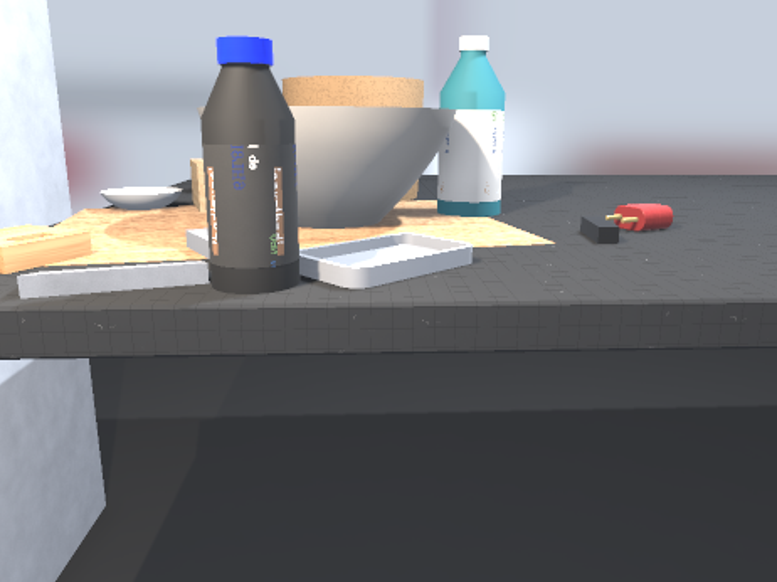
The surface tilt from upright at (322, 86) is 1°.
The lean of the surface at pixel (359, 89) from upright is 1°.
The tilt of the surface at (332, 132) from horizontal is 65°.
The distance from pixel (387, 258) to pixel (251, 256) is 10.8cm.
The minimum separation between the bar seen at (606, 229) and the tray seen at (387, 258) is 13.0cm.
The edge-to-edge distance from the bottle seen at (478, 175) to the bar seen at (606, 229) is 11.1cm.
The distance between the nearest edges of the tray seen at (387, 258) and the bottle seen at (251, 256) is 0.4cm.
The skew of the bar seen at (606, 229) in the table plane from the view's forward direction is 4°.
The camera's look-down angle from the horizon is 15°.
